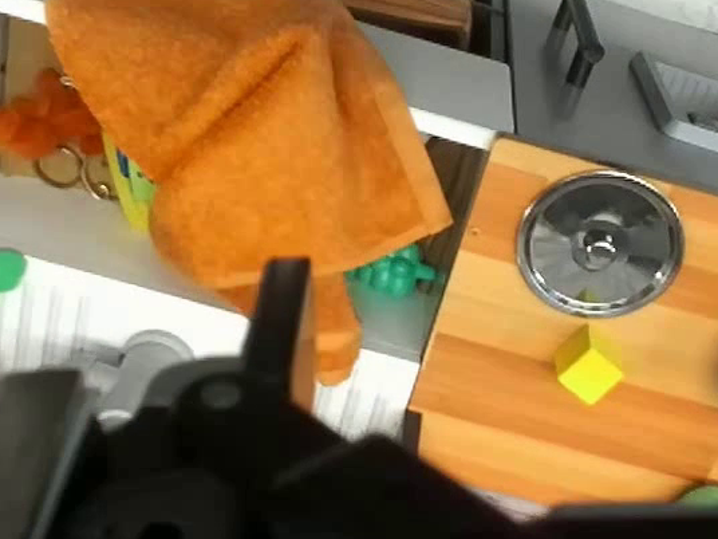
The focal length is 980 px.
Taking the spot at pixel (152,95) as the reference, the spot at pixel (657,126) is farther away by 0.102 m.
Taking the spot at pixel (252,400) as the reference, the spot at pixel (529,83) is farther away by 0.578 m.
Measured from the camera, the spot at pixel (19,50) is 0.679 m away.
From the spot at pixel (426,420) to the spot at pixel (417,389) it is 0.025 m.
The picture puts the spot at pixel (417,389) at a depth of 0.645 m.
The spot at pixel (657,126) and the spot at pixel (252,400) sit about 0.616 m from each other.
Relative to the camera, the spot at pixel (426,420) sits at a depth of 0.656 m.
